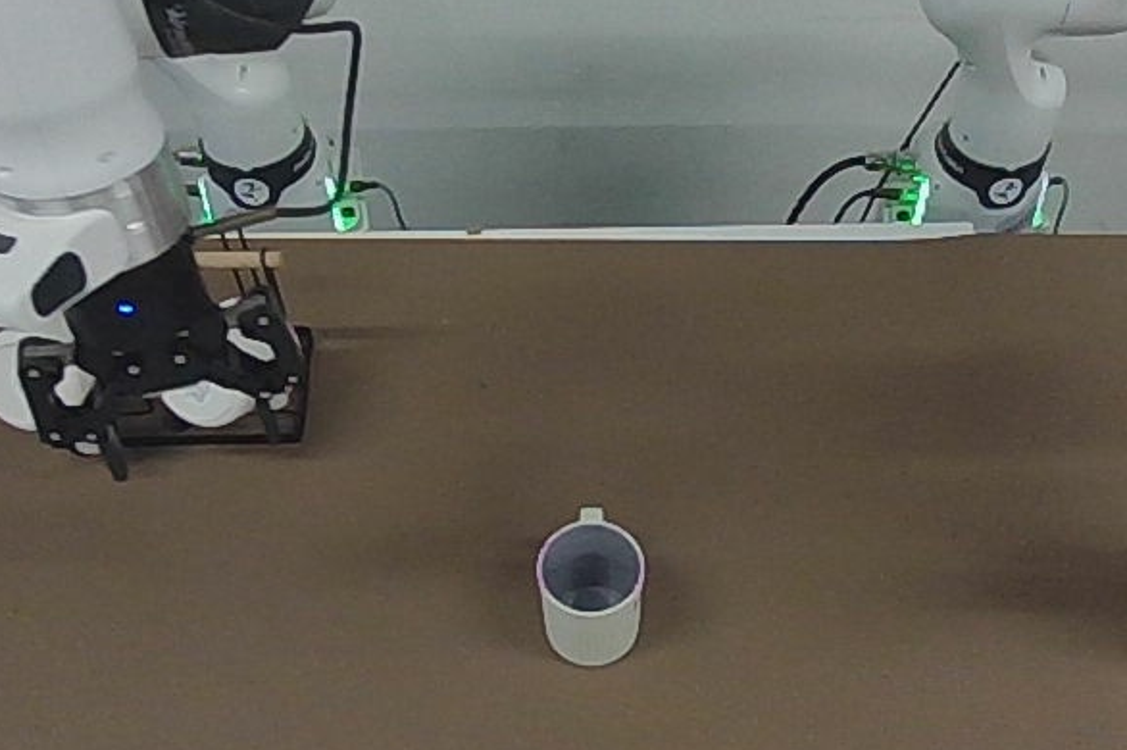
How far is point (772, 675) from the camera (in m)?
0.959
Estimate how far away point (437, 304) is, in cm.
118.7
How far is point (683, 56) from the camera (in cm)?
178.6
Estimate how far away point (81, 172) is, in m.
0.543
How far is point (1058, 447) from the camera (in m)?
1.090
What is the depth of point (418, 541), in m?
1.026
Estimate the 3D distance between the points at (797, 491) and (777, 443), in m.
0.054
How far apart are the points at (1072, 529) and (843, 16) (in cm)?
101.9
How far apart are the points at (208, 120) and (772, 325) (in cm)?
61.8
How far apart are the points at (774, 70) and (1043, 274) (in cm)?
76.6
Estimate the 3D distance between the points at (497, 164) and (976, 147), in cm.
90.3
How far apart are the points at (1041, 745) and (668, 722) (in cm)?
29.4
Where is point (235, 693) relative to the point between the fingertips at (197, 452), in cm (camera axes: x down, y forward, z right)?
18.9, 20.2, -4.5
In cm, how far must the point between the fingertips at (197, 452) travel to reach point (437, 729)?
31.0
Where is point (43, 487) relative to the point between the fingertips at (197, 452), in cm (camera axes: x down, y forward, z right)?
2.7, 31.5, -25.4
